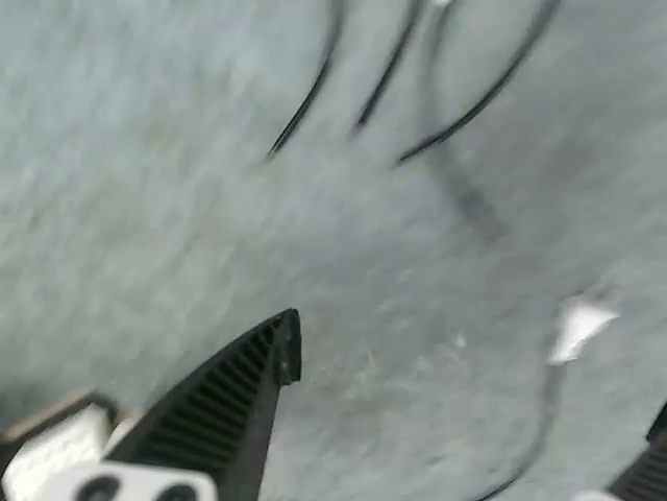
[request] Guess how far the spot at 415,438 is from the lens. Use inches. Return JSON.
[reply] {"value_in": 11.4}
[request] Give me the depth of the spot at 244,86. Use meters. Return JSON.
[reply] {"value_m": 0.225}
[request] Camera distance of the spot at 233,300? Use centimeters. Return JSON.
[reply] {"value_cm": 25.1}
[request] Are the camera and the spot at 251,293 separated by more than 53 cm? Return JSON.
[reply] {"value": false}
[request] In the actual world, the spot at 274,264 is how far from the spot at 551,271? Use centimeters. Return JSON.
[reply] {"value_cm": 15.7}
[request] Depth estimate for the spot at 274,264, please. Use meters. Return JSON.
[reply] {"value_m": 0.249}
